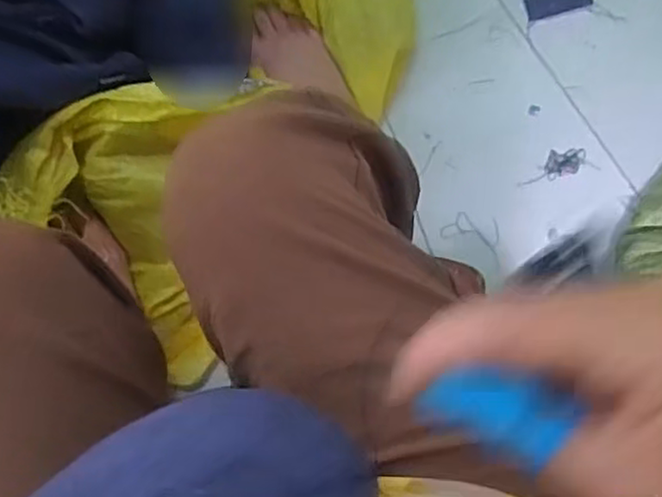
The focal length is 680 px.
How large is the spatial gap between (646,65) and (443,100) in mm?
247

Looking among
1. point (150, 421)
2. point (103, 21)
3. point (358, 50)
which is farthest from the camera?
point (358, 50)

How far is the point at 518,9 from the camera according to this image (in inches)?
32.19

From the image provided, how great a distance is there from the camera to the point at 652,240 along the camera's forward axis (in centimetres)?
77.6

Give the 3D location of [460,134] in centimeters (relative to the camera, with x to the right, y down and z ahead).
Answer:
(15.2, -12.7, 80.6)

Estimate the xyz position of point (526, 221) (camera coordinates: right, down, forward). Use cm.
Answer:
(23.3, -2.9, 81.2)

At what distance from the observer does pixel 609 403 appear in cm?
17.5

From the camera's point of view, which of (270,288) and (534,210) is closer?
(270,288)

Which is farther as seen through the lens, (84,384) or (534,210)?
(534,210)

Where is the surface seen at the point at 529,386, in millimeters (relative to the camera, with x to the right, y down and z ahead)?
(55, 38, 183)

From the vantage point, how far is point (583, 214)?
0.801m

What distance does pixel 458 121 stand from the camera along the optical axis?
0.808 metres

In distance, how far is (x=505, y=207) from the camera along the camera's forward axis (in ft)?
2.664

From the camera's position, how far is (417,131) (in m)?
0.798

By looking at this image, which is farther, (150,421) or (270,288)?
(270,288)

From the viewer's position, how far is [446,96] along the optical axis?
80.8cm

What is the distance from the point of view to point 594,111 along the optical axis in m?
0.818

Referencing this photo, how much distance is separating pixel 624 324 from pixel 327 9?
658mm

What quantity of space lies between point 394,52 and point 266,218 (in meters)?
0.475

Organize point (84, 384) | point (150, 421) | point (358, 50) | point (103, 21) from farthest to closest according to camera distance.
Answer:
1. point (358, 50)
2. point (103, 21)
3. point (84, 384)
4. point (150, 421)

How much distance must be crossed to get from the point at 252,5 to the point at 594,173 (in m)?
0.434

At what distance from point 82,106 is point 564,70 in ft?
1.749

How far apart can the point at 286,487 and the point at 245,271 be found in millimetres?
116
